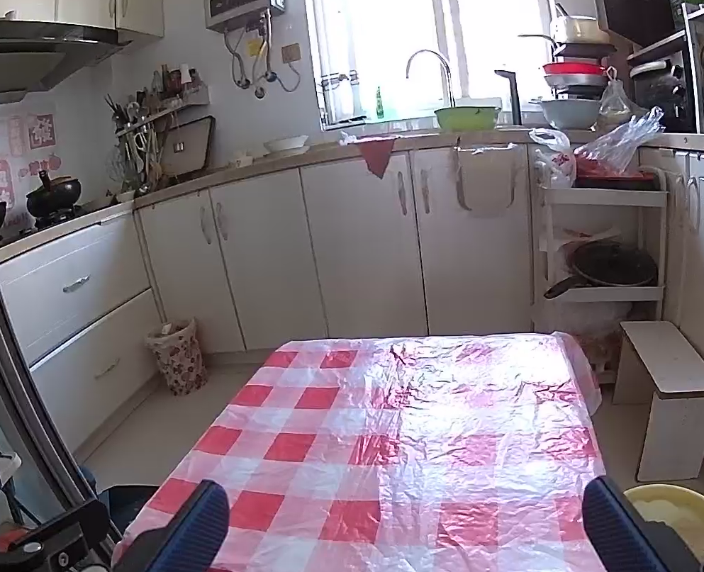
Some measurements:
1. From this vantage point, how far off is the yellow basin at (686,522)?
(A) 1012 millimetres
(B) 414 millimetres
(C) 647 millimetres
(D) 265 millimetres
B
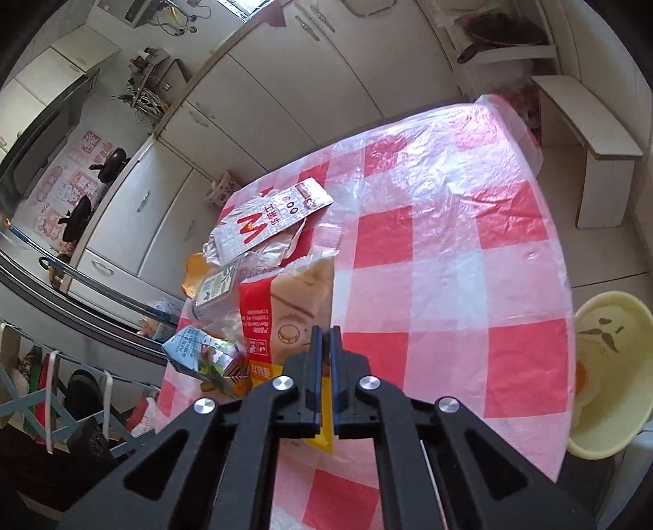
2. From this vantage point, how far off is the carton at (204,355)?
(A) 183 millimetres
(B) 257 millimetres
A
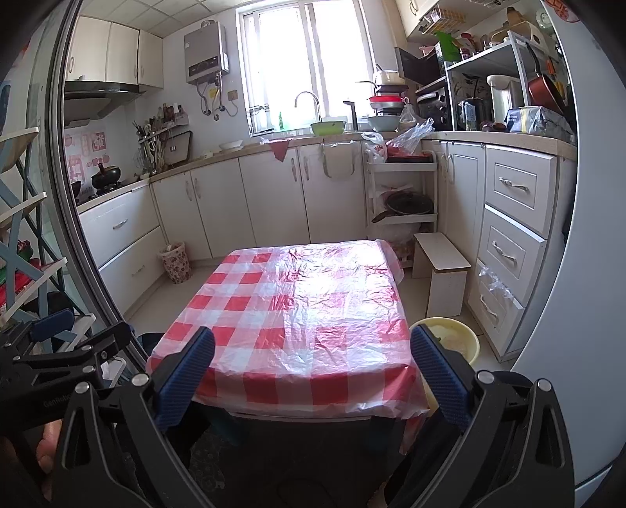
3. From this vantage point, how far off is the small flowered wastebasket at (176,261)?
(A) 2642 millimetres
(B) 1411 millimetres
B
